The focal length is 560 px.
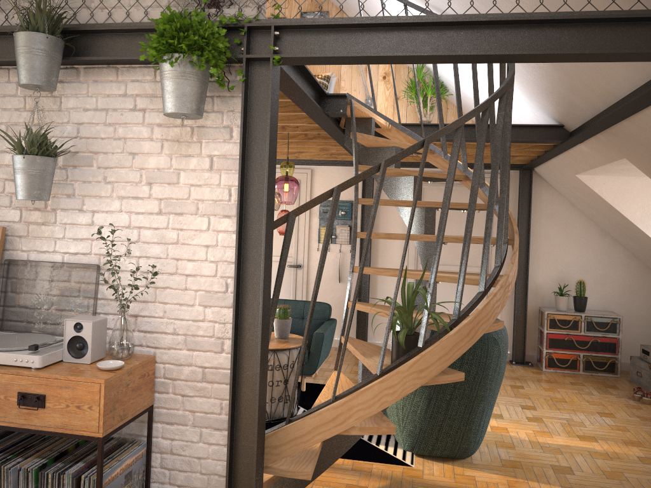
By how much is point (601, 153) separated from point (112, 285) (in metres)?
3.81

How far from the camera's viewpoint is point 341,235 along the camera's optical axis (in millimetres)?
7287

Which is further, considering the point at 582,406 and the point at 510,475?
the point at 582,406

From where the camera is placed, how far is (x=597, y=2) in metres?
2.72

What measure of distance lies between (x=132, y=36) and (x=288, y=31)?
768 mm

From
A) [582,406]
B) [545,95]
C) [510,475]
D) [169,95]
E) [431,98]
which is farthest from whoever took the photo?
[431,98]

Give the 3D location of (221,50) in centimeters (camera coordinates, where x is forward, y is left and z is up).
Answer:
(251, 46, 76)

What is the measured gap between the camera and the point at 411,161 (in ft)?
22.0

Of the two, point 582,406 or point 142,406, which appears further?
point 582,406

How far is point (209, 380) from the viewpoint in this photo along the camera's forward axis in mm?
2646

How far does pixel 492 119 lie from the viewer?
394 centimetres

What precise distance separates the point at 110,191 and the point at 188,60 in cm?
80

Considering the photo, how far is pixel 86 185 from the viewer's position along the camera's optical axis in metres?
2.77

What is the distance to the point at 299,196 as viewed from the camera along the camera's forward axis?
740 centimetres

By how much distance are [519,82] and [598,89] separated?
1032 mm

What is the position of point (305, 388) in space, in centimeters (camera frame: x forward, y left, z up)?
(537, 19, -161)

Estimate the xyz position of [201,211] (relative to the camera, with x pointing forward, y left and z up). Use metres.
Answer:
(2.66, 0.58, 0.04)

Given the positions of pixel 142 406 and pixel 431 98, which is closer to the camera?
pixel 142 406

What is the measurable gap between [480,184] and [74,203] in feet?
8.83

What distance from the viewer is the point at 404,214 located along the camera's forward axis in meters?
4.12

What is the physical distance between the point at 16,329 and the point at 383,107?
5.34m

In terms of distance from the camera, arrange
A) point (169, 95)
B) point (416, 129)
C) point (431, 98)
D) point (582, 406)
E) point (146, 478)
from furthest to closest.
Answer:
point (431, 98)
point (582, 406)
point (416, 129)
point (146, 478)
point (169, 95)

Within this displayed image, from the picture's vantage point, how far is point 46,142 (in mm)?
2591
